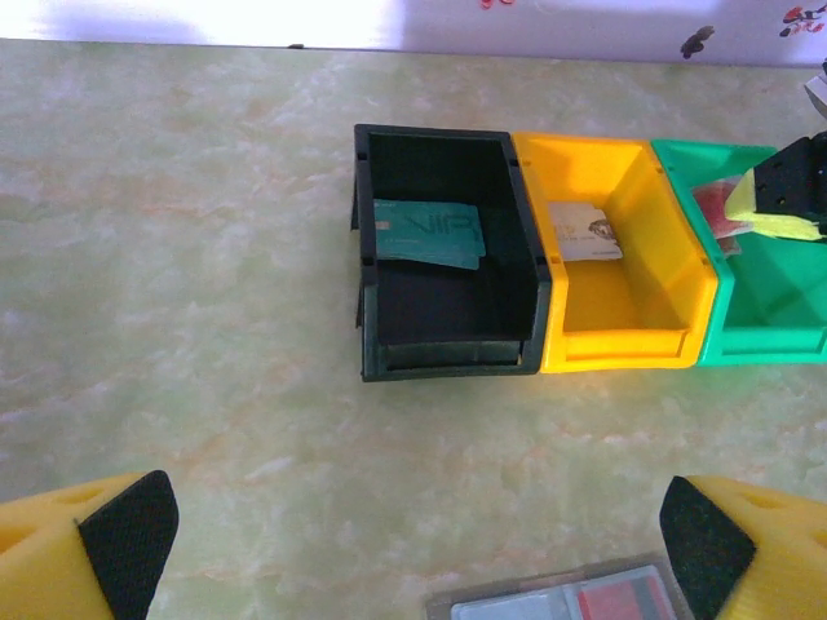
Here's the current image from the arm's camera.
Question: 7 centimetres wide hole, the black bin at (432,319) pass or not
Answer: Nope

Question: Estimate the camera's range to the orange bin at (633,310).
Answer: 40.9 centimetres

